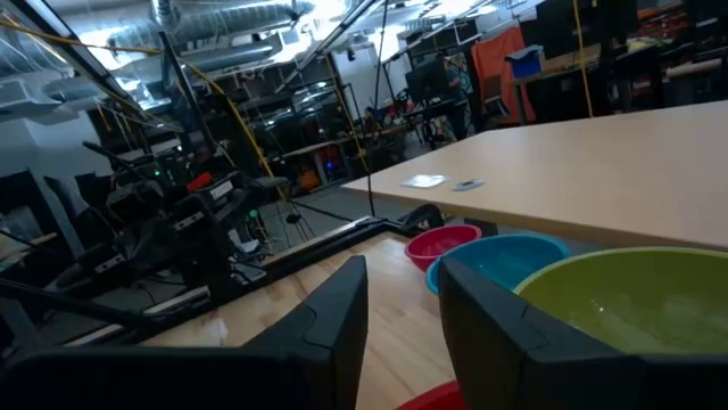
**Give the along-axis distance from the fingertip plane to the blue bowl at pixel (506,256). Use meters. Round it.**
0.33 meters.

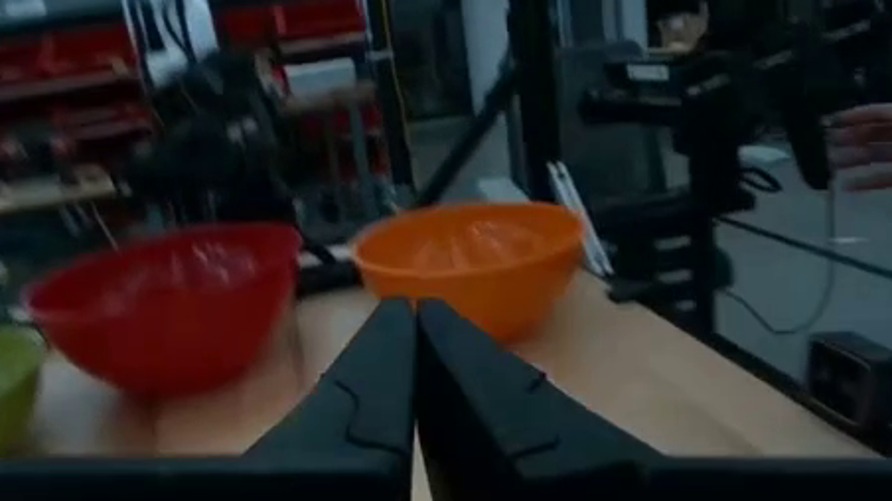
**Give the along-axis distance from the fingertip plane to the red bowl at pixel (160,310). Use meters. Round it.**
0.35 meters.

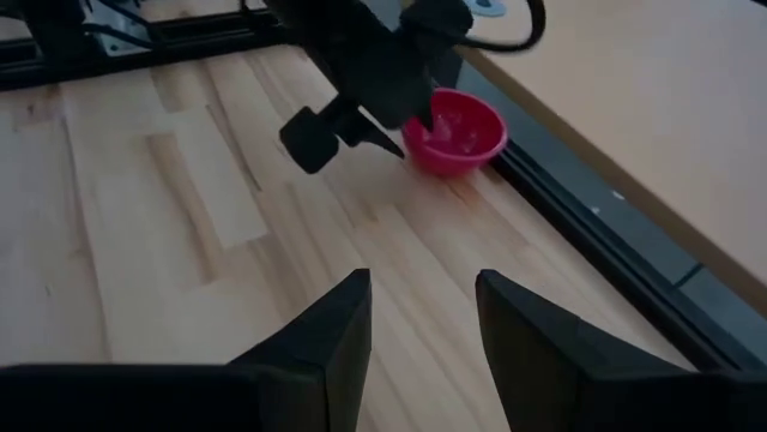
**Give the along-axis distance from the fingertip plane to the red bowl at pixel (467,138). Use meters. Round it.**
0.35 meters.

